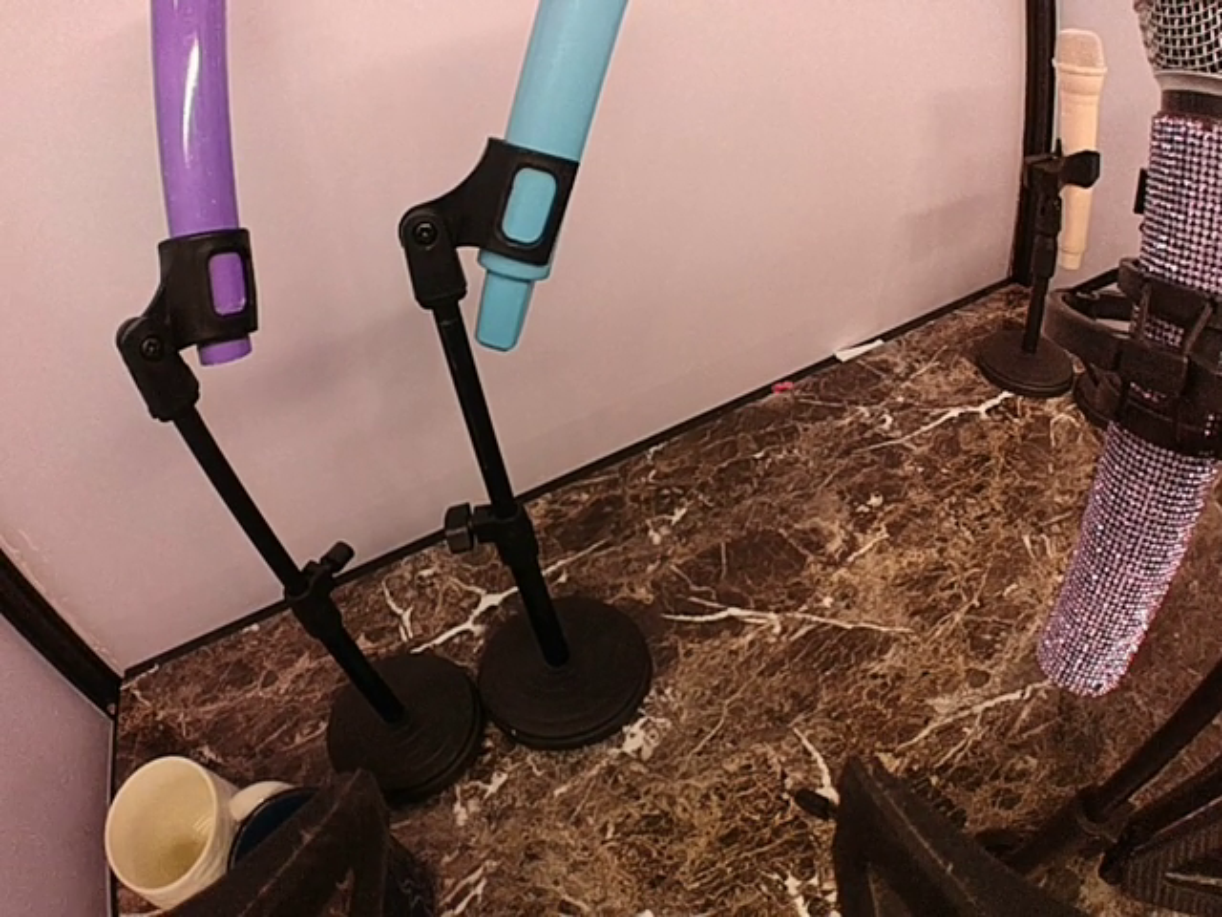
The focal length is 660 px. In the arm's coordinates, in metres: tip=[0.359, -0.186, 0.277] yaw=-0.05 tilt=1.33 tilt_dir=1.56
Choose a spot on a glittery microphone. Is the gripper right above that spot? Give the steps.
Glittery microphone: at (1156, 472)
Spot straight below the gripper: below the picture
Gap right in the picture ≈ 0.151 m
Gap up in the picture ≈ 0.063 m
Picture right, in the arm's axes = (cos(yaw), sin(yaw)) = (cos(-0.05), sin(-0.05)) = (0.999, -0.050)
Picture up, in the arm's axes = (-sin(yaw), cos(yaw)) = (0.050, 0.999)
Move = gap right × picture right + gap up × picture up = 0.151 × (0.999, -0.050) + 0.063 × (0.050, 0.999) = (0.154, 0.055) m
Goal = tip + move = (0.359, -0.186) + (0.154, 0.055) = (0.513, -0.131) m
Length of the move = √(0.154² + 0.055²) = 0.164 m
Lined up (within 0.02 m)? 0.164 ≥ 0.02, so no
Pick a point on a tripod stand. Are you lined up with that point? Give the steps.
Tripod stand: at (405, 721)
Spot straight below the gripper: below the picture
Gap right in the picture ≈ -0.169 m
Gap up in the picture ≈ 0.162 m
Picture right, in the arm's axes = (cos(yaw), sin(yaw)) = (cos(-0.05), sin(-0.05)) = (0.999, -0.050)
Picture up, in the arm's axes = (-sin(yaw), cos(yaw)) = (0.050, 0.999)
Move = gap right × picture right + gap up × picture up = -0.169 × (0.999, -0.050) + 0.162 × (0.050, 0.999) = (-0.161, 0.170) m
Goal = tip + move = (0.359, -0.186) + (-0.161, 0.170) = (0.198, -0.016) m
Length of the move = √((-0.161)² + 0.170²) = 0.234 m
Lined up (within 0.02 m)? 0.234 ≥ 0.02, so no
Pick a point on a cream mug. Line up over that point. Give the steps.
Cream mug: at (176, 816)
Spot straight below the gripper: below the picture
Gap right in the picture ≈ -0.303 m
Gap up in the picture ≈ 0.067 m
Picture right, in the arm's axes = (cos(yaw), sin(yaw)) = (cos(-0.05), sin(-0.05)) = (0.999, -0.050)
Picture up, in the arm's axes = (-sin(yaw), cos(yaw)) = (0.050, 0.999)
Move = gap right × picture right + gap up × picture up = -0.303 × (0.999, -0.050) + 0.067 × (0.050, 0.999) = (-0.299, 0.082) m
Goal = tip + move = (0.359, -0.186) + (-0.299, 0.082) = (0.060, -0.104) m
Length of the move = √((-0.299)² + 0.082²) = 0.310 m
Lined up already (within 0.02 m)? 0.310 ≥ 0.02, so no
